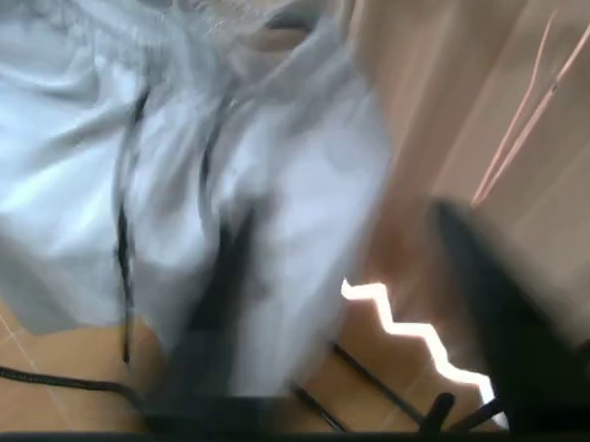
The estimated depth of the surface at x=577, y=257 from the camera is 662 millimetres.
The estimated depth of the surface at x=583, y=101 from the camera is 518 millimetres.
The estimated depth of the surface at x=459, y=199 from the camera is 754 millimetres.
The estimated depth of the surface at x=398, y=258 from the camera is 978 millimetres.
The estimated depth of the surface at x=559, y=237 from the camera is 661 millimetres.
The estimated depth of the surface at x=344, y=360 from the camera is 987 millimetres.
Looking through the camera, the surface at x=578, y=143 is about 553 millimetres away.
